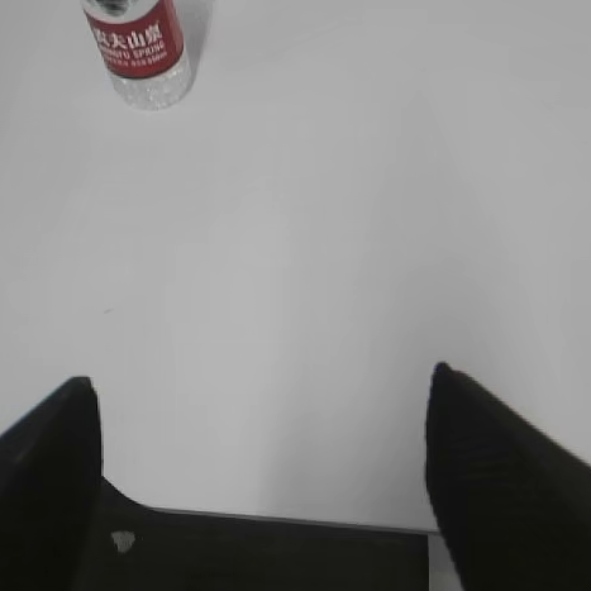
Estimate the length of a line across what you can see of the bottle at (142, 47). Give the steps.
Actual size ≈ 6.2 cm
Opposite edges: (104, 59), (182, 36)
Size in the image = √((182 − 104)² + (59 − 36)²) = 81 px
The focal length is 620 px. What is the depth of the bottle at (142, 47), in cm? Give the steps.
Distance = focal length × actual size / size in the image = 620 × 6.2 / 81 = 47.5 cm
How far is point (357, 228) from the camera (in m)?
0.437
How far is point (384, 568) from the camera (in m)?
0.336
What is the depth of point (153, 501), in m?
0.358
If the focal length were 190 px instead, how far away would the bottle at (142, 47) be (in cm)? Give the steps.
Distance = focal length × actual size / size in the image = 190 × 6.2 / 81 = 14.5 cm
